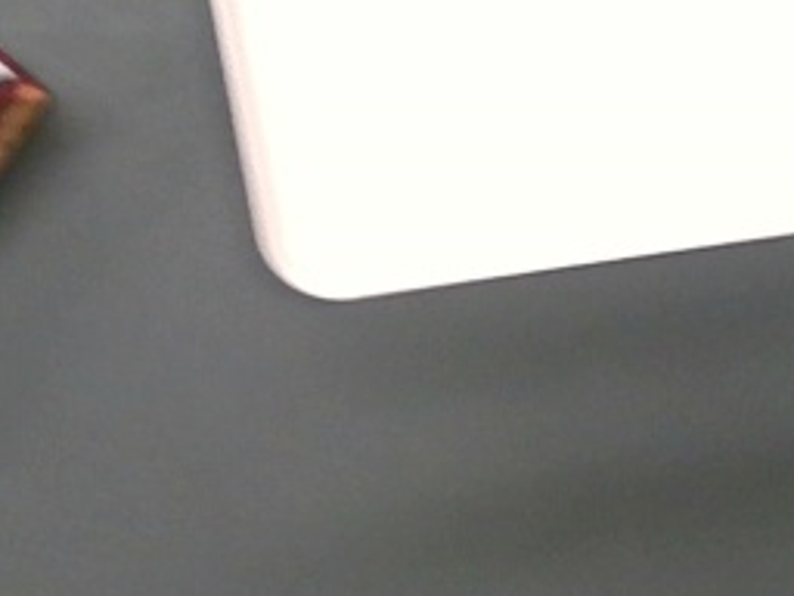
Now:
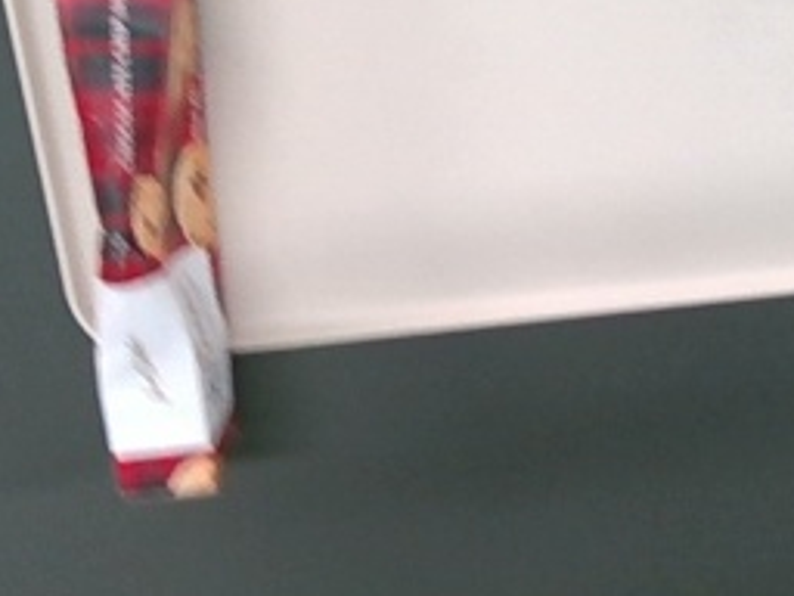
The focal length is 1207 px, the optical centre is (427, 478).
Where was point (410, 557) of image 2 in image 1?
[603, 495]
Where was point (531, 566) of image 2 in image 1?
[728, 504]
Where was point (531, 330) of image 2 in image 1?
[726, 253]
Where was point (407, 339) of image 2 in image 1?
[600, 265]
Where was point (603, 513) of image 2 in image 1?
out of view
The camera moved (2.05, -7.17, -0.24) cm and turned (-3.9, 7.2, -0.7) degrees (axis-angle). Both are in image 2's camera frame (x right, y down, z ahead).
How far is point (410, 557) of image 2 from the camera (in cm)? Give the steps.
In image 1: (603, 495)
Lens distortion: small
Corrected for the turn = (603, 495) rotated by (3.9, -7.2, 0.7) degrees = (450, 414)
Disparity in y = 414 - 557 = -143 px
Pixels from centre = 414 - 478 = -64 px
Depth = (focal length · move down - pixels from centre · move ahead) / disparity = (1207 · (-7.17) - (-64) · (-0.24)) / (-143) = (-8654.19 - 15.36) / (-143) = -8669.55 / (-143) = 60.6 cm
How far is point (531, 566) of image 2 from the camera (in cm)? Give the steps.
In image 1: (728, 504)
Lens distortion: small
Corrected for the turn = (728, 504) rotated by (3.9, -7.2, 0.7) degrees = (571, 425)
Disparity in y = 425 - 566 = -141 px
Pixels from centre = 425 - 478 = -53 px
Depth = (focal length · move down - pixels from centre · move ahead) / disparity = (1207 · (-7.17) - (-53) · (-0.24)) / (-141) = (-8654.19 - 12.72) / (-141) = -8666.91 / (-141) = 61.5 cm
